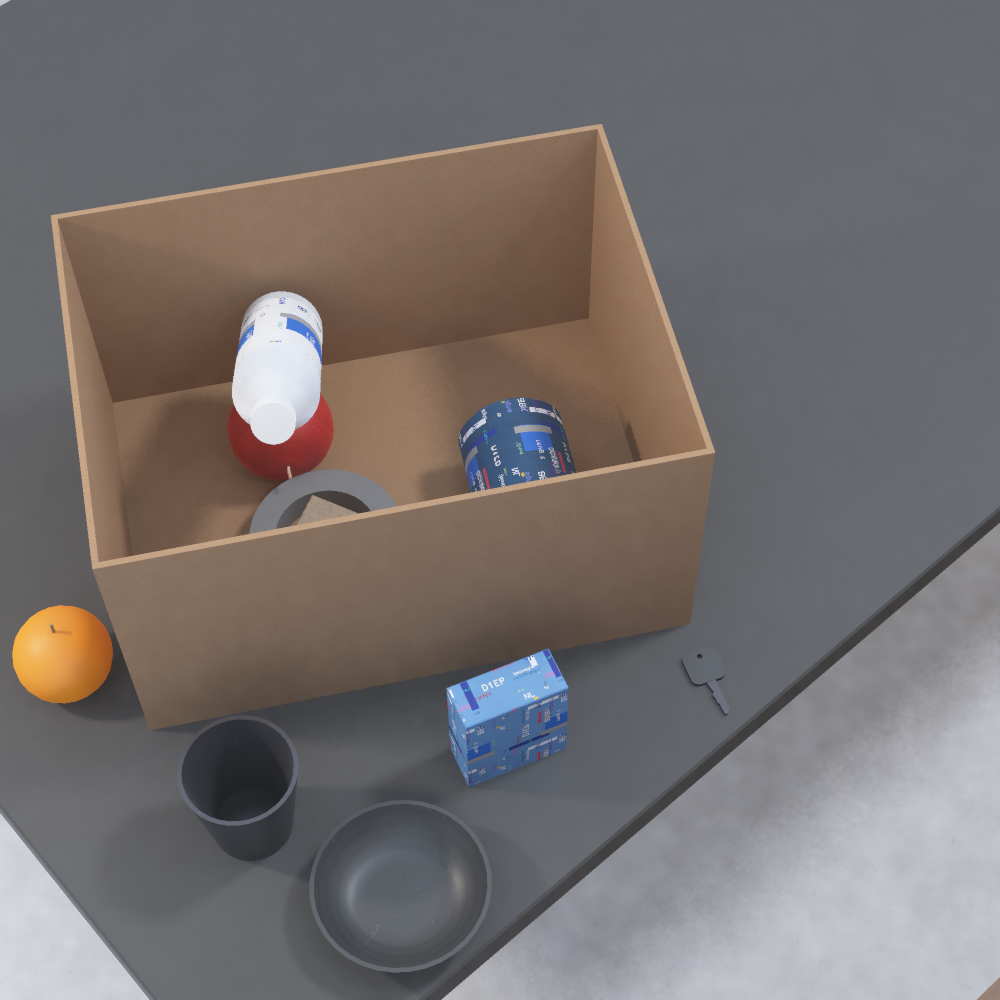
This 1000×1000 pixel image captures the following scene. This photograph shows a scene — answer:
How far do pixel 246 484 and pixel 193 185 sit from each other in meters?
0.324

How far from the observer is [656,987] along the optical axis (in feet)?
6.770

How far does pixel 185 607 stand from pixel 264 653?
8.9 centimetres

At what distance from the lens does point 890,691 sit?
2.261 metres

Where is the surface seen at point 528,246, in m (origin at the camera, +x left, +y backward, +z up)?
(-0.022, -1.473, 0.196)

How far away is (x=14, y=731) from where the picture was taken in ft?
4.466

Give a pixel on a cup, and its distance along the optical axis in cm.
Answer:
(241, 784), 132.5 cm

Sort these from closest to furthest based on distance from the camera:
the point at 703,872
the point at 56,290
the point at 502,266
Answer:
the point at 502,266
the point at 56,290
the point at 703,872

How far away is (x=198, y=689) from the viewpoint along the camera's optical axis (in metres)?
1.328

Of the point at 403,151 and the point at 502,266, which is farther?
the point at 403,151

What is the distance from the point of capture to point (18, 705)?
1.373m

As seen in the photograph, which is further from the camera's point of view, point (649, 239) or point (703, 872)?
point (703, 872)

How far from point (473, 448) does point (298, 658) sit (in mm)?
212

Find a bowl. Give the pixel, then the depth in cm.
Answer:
[400, 886], 128.9 cm

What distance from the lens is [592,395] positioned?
1519 millimetres

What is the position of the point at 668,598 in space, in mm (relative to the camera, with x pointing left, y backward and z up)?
(-121, -1366, -71)

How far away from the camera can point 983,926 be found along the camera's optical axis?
6.884 ft

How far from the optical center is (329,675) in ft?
4.434

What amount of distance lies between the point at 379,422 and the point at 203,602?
0.314 m
